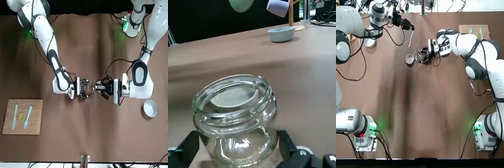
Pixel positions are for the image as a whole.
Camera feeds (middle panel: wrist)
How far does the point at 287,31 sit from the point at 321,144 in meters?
0.506

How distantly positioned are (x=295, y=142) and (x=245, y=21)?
1.131m

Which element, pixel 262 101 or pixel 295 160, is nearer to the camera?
pixel 295 160

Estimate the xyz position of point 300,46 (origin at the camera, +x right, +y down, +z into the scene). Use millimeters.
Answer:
(169, -128, 474)

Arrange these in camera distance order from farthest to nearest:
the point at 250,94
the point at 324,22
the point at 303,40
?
the point at 324,22
the point at 303,40
the point at 250,94

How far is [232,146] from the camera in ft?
0.385

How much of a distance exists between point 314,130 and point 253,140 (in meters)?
0.080

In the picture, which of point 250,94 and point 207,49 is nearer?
point 250,94

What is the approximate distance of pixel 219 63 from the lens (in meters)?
0.454

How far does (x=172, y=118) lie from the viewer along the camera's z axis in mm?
221

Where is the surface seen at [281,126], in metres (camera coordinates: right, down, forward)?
(0.037, 0.054, 0.171)

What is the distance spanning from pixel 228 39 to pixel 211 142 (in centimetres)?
88.1

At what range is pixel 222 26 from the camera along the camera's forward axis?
113.4cm

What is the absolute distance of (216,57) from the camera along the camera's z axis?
0.532 metres

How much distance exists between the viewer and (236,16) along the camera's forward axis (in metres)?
1.098

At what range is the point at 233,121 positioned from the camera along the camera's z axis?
112mm

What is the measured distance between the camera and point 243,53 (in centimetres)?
51.9
